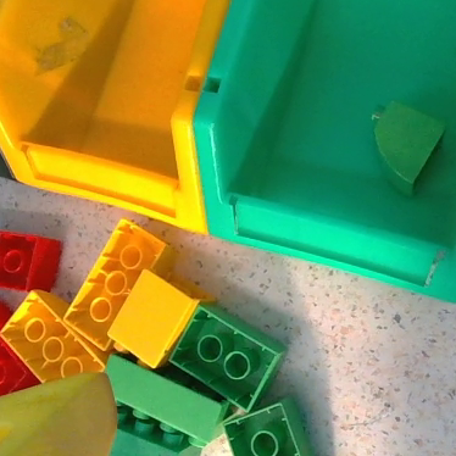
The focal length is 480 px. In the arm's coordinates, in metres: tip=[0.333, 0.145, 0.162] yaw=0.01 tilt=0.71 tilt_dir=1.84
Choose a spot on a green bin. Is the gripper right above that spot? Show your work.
Green bin: at (329, 233)
Where the gripper would land: (367, 353)
Offset right in the image ≈ -0.010 m
Offset up in the image ≈ 0.052 m
Image right, in the arm's axes = (cos(yaw), sin(yaw)) = (cos(0.01), sin(0.01)) = (1.000, 0.010)
Image up, in the arm's axes = (-sin(yaw), cos(yaw)) = (-0.010, 1.000)
Move = offset right × image right + offset up × image up = -0.010 × (1.000, 0.010) + 0.052 × (-0.010, 1.000) = (-0.011, 0.052) m
New position = tip + move = (0.333, 0.145) + (-0.011, 0.052) = (0.322, 0.197) m
Length of the move = √((-0.011)² + 0.052²) = 0.053 m
Lined up (within 0.02 m)? 0.053 ≥ 0.02, so no
